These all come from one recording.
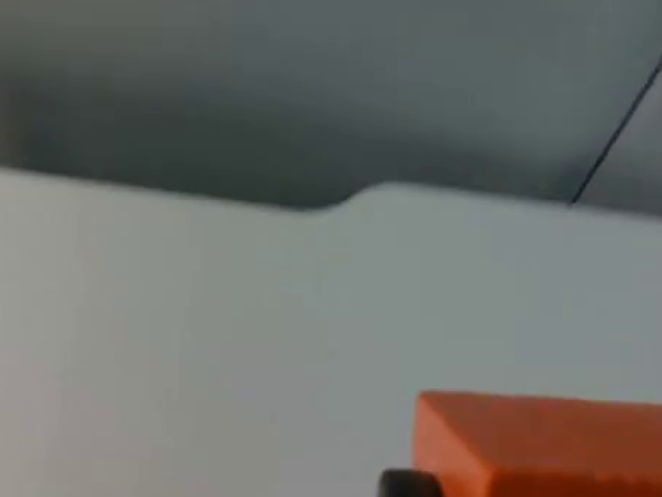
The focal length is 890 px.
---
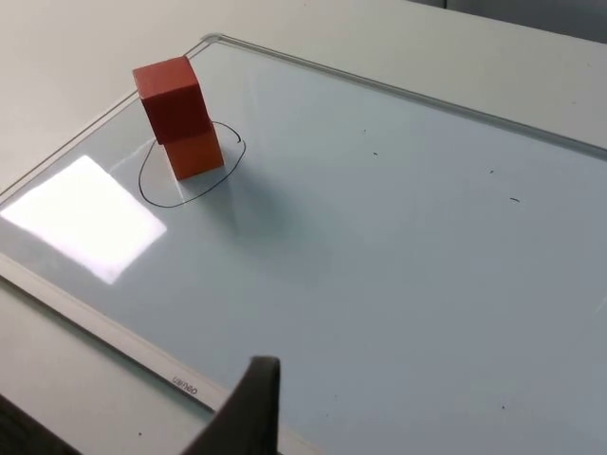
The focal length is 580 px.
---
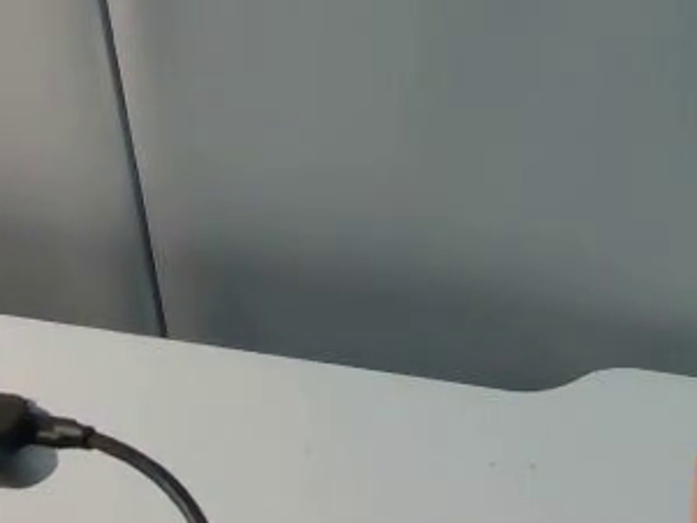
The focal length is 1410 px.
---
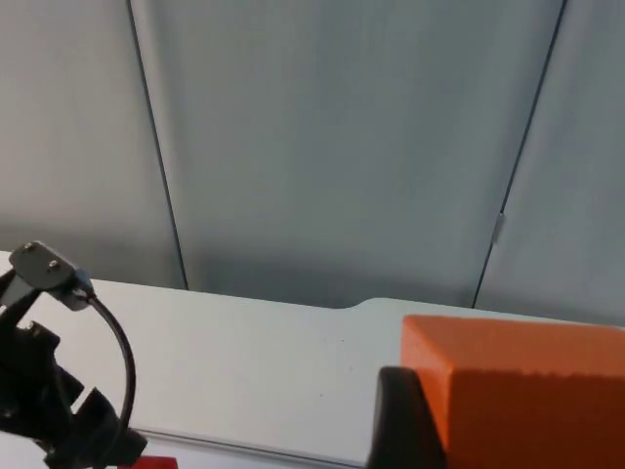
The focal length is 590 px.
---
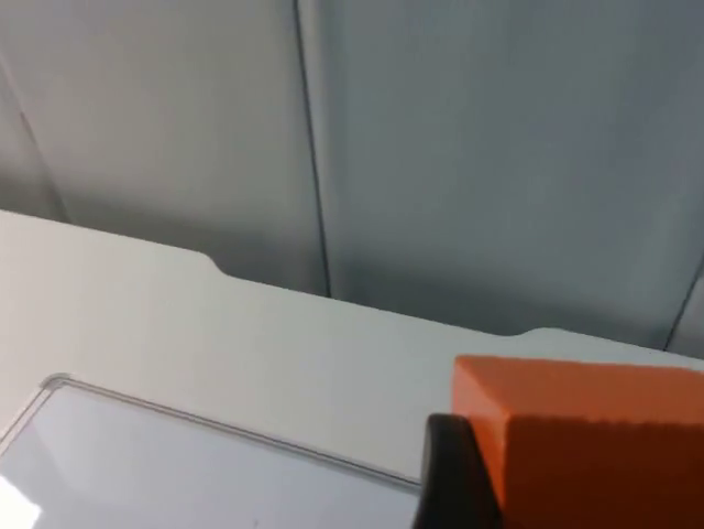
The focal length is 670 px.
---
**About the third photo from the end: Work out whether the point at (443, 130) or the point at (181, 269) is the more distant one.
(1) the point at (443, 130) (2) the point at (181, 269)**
2

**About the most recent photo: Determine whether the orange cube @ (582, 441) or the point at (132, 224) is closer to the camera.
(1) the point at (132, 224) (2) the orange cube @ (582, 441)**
2

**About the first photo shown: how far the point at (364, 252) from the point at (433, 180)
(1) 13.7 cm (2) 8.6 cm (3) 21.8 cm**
2

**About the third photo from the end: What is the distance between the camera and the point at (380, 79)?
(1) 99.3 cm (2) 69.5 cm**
2

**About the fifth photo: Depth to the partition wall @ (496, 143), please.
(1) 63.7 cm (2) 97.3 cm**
1

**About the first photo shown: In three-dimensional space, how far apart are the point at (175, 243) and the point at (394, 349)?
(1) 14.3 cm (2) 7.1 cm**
1

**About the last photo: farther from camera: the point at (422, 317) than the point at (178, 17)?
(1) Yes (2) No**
1

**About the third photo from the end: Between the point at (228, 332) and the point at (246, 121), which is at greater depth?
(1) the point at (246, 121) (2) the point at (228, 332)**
2

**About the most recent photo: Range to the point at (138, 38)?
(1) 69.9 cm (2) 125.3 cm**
1

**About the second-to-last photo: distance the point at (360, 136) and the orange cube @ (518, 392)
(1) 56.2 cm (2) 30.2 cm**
1

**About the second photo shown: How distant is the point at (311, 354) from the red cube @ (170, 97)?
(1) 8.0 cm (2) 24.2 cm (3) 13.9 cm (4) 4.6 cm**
2

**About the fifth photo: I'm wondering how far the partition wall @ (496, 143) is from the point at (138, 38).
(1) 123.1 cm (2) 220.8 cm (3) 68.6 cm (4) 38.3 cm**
4

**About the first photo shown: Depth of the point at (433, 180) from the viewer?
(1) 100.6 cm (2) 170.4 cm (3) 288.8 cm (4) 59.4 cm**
4

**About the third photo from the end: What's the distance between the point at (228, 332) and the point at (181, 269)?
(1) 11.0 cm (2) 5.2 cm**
2

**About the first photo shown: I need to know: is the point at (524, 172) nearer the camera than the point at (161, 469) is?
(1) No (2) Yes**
1

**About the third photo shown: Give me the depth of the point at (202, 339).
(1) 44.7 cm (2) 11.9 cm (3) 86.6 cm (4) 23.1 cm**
3

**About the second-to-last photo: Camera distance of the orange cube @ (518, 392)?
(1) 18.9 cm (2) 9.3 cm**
2

